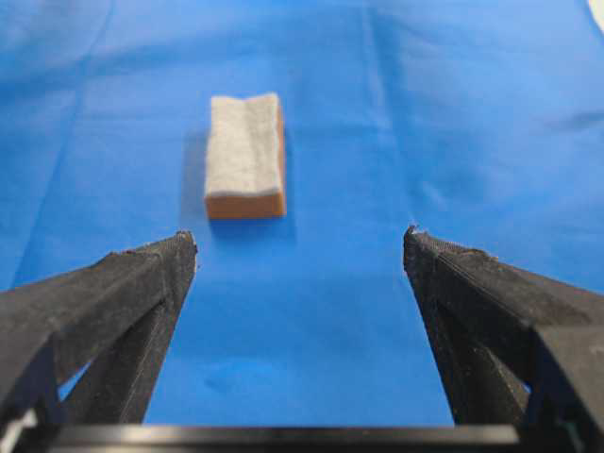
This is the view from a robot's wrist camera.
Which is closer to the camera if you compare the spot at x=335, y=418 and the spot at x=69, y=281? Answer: spot at x=69, y=281
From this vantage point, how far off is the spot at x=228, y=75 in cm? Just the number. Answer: 55.2
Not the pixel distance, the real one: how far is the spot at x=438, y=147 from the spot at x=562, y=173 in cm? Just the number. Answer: 9.5
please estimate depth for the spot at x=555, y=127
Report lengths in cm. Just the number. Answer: 48.9
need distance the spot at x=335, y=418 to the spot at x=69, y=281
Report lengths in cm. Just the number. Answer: 25.1
